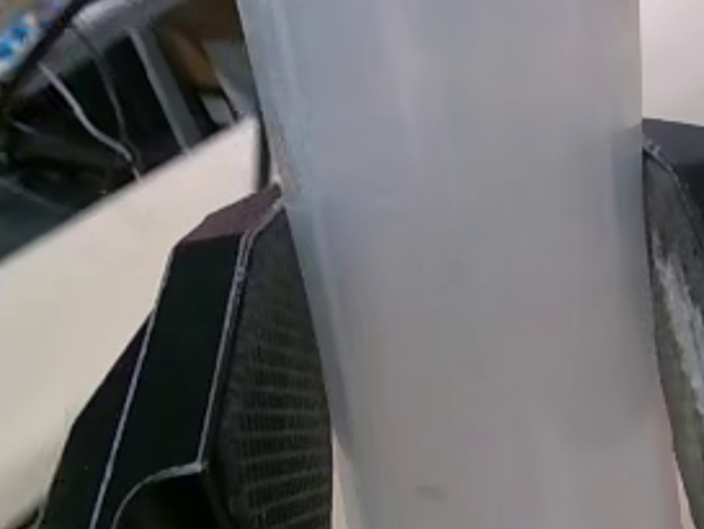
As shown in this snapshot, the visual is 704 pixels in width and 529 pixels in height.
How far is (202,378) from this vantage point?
0.231 feet

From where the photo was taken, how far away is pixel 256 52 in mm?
86

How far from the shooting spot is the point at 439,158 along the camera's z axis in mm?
84

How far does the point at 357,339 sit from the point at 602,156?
2.7cm

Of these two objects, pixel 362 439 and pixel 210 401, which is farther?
pixel 362 439

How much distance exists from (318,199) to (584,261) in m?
0.024

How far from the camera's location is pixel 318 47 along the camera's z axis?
0.271 feet

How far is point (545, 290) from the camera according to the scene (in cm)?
8.9

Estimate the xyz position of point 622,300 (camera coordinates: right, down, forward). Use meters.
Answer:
(0.024, 0.003, 0.092)

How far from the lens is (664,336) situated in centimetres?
9.1

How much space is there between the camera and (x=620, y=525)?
0.334 feet

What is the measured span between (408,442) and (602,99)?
0.036 meters

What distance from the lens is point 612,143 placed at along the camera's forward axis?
0.086 m

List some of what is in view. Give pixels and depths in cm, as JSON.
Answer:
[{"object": "syringe", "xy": [457, 230], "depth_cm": 8.7}]

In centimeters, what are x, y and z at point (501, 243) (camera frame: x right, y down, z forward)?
(1.3, -0.2, 8.7)
